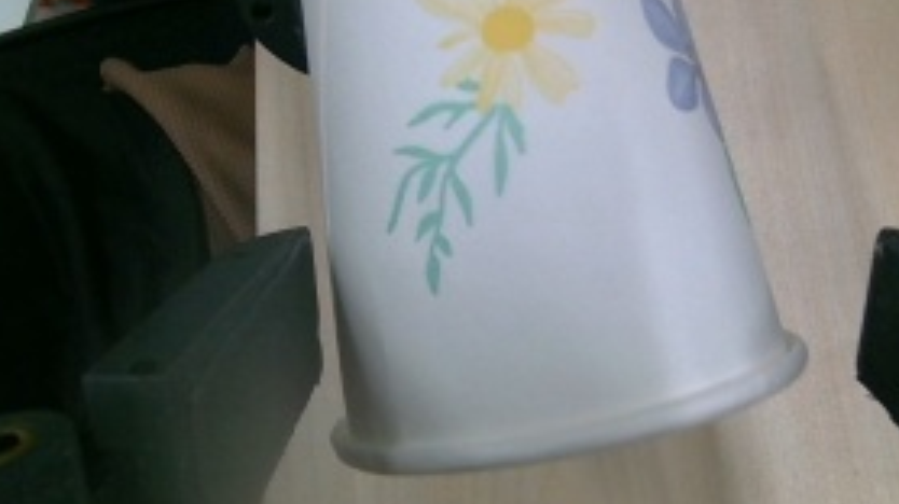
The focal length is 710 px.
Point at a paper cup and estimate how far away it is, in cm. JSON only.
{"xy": [564, 327], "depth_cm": 7.1}
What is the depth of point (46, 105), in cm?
30.5
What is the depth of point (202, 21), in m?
0.386
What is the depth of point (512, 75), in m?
0.077
